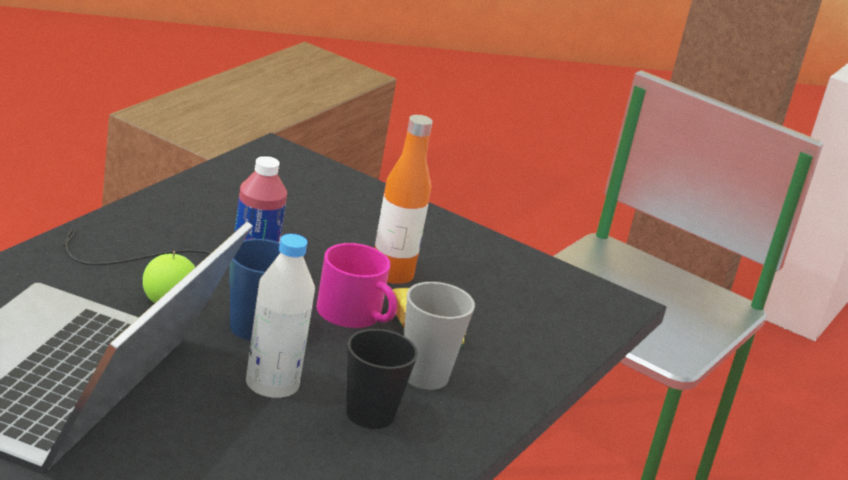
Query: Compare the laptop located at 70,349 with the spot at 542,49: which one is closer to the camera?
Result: the laptop located at 70,349
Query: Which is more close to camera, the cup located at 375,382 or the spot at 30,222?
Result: the cup located at 375,382
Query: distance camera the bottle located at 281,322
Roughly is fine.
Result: 168cm
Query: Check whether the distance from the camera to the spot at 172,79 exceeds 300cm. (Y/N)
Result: Y
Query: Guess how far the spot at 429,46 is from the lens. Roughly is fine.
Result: 544cm
